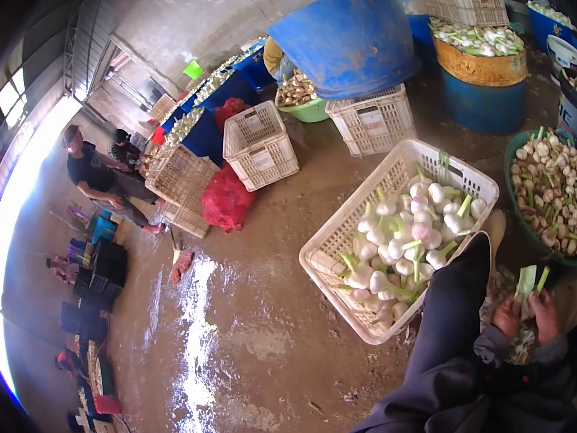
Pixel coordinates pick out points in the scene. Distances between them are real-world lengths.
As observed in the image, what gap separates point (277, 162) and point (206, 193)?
0.49 metres

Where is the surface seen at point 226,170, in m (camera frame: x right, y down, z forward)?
(-0.386, -0.280, 1.302)

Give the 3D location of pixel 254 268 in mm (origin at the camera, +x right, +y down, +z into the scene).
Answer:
(-173, 259, 1076)

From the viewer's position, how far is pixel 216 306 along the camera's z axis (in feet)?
3.63

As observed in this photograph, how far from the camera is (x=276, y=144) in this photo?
1.07 m

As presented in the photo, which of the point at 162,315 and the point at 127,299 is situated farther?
the point at 127,299

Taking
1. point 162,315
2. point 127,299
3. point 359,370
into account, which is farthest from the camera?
point 127,299

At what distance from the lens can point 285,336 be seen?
2.691ft

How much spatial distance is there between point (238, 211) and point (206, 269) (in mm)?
416

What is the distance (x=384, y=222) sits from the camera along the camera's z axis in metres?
0.58

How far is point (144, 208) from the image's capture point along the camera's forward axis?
2281 millimetres

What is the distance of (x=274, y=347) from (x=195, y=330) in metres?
0.58

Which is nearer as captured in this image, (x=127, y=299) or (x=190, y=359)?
(x=190, y=359)

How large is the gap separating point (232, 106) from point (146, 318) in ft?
6.53

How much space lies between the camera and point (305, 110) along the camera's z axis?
1.21m

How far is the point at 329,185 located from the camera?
42.14 inches

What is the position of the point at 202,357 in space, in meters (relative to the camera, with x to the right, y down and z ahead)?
(-0.490, 0.773, 0.973)

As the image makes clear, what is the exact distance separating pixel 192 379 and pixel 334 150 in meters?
1.58

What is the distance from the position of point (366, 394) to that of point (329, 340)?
0.26 m

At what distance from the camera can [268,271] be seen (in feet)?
3.33

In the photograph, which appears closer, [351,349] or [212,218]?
[351,349]

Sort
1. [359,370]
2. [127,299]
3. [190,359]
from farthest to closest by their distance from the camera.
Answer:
[127,299] → [190,359] → [359,370]

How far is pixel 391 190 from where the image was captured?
26.01 inches
